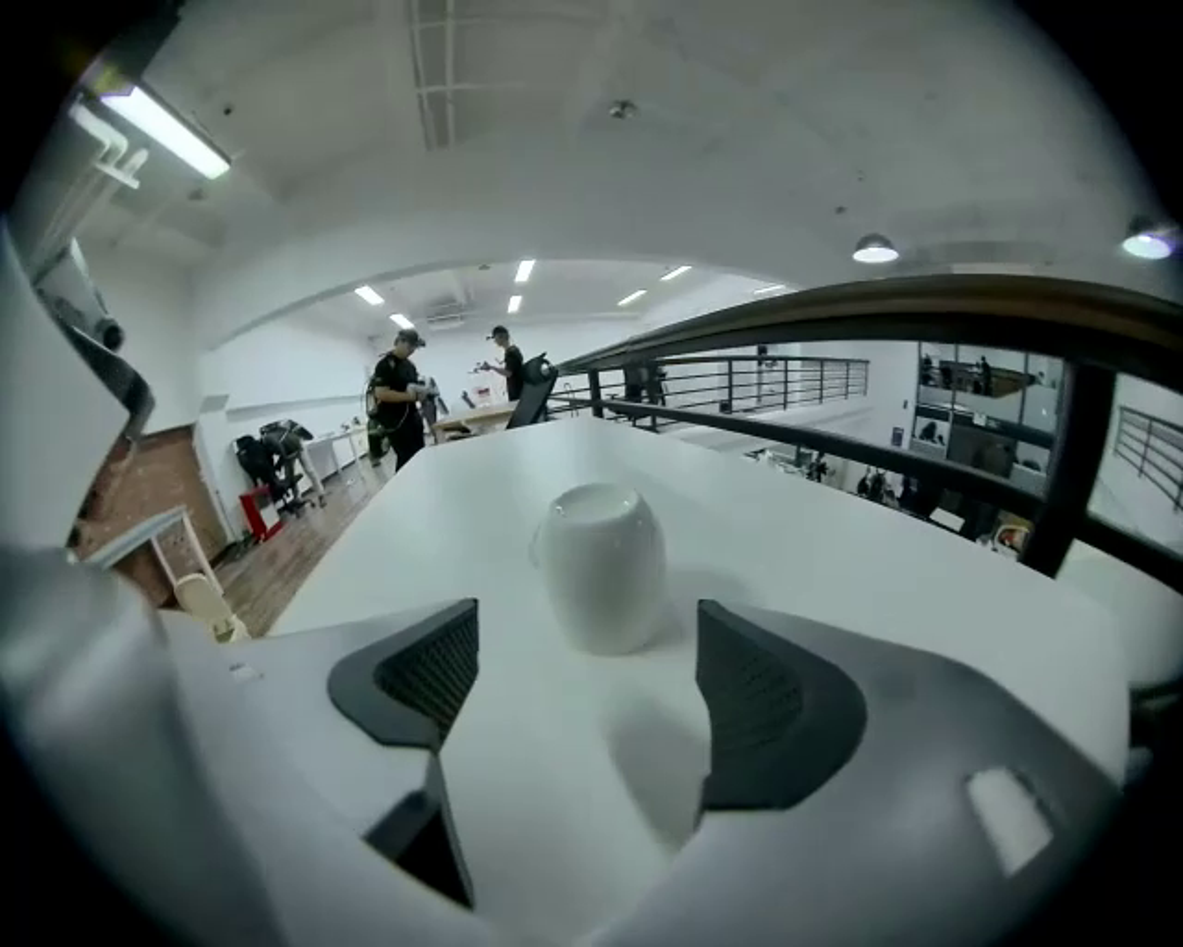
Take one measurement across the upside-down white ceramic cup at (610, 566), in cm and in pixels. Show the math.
Physical span ≈ 6.5 cm
Opposite edges: (547, 593), (663, 545)
Span in the image = √((663 − 547)² + (593 − 545)²) = 126 px
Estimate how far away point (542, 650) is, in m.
0.152
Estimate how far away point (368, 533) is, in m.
0.321
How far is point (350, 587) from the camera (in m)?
0.214
